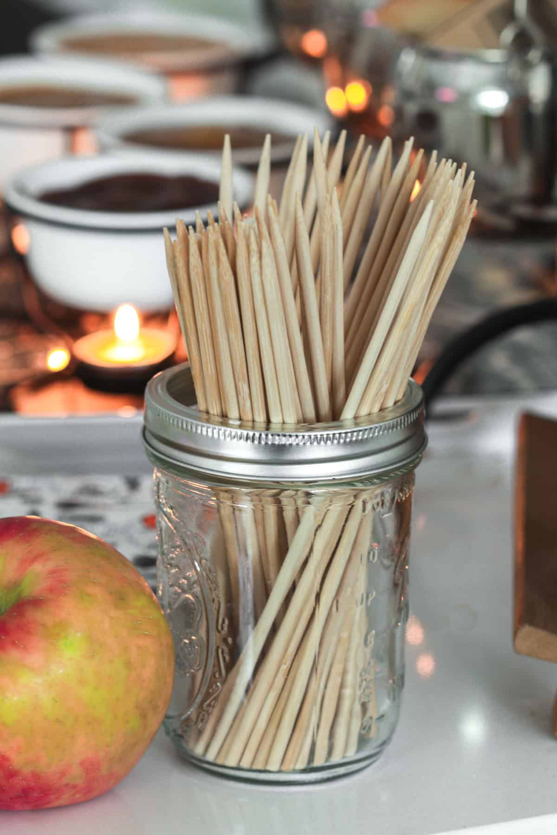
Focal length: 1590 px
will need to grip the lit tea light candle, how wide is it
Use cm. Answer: 3.9 centimeters.
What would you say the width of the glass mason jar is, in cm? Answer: 6.1 centimeters.
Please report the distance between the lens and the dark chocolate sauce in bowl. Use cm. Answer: 62.1 centimeters.
